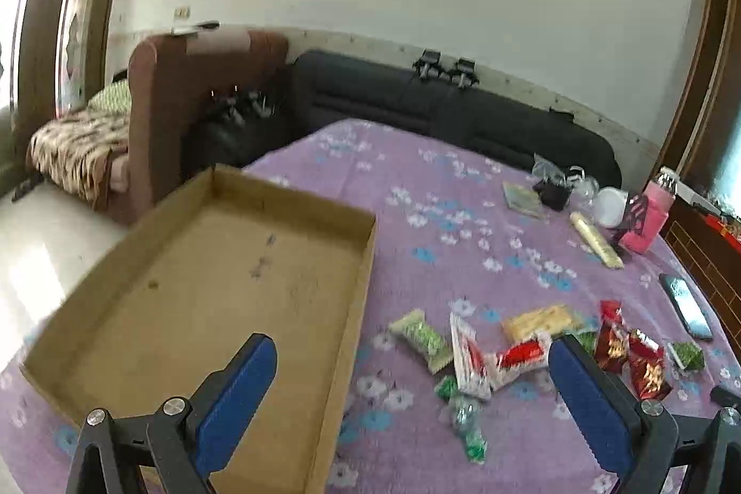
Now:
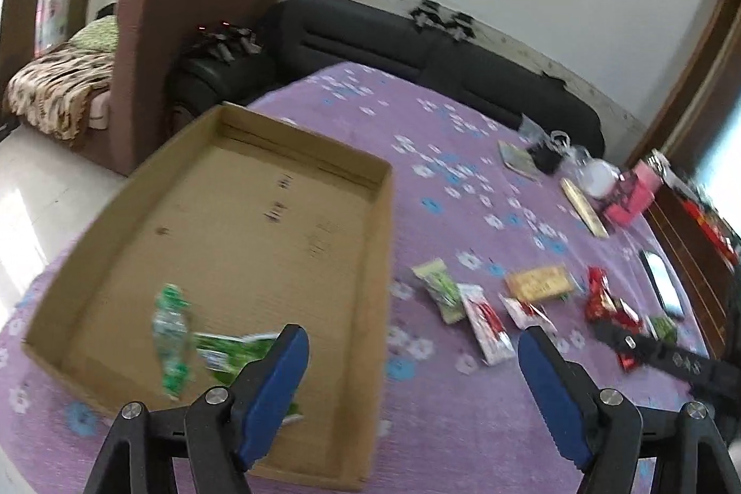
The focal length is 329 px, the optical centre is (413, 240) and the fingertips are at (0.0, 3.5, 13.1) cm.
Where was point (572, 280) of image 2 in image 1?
[577, 317]
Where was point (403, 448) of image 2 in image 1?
out of view
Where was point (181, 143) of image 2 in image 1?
[173, 204]
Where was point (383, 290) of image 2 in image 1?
[356, 337]
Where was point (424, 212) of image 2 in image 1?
[415, 261]
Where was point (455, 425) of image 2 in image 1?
[432, 476]
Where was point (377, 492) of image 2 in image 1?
out of view
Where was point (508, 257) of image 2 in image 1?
[506, 300]
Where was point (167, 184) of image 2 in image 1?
[160, 242]
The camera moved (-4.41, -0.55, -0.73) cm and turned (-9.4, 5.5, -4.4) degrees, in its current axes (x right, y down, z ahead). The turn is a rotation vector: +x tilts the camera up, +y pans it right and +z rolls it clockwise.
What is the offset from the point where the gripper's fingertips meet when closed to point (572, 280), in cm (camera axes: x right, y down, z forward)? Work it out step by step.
In image 1: (577, 317)
Lens distortion: large, but it has little effect on this depth
Corrected for the turn = (577, 317) rotated by (9.4, -5.5, 4.4) degrees = (532, 270)
Parallax in x = 532 - 572 = -40 px
Pixels from centre = 532 - 413 = 119 px
Depth = (focal length * move right - pixels from centre * move ahead) / parallax = (329 * (-4.41) - 119 * (-0.73)) / (-40) = (-1450.89 - (-86.87)) / (-40) = -1364.02 / (-40) = 34.1 cm
Right of the camera ~ 18.1 cm
Down from the camera ~ 4.6 cm
Offset = (right, down, depth) - fingertips = (18.1, 4.6, 34.1) - (0.0, 3.5, 13.1) = (18.1, 1.1, 21.0) cm
Would closing now pinch that exact spot? no
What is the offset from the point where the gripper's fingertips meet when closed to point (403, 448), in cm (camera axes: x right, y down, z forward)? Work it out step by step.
In image 1: out of view, so can't triangulate
Depth ~ 17.3 cm
Right of the camera ~ -0.6 cm
Down from the camera ~ 12.9 cm
Offset = (right, down, depth) - fingertips = (-0.6, 12.9, 17.3) - (0.0, 3.5, 13.1) = (-0.6, 9.4, 4.2) cm
Would closing now pinch that exact spot? no
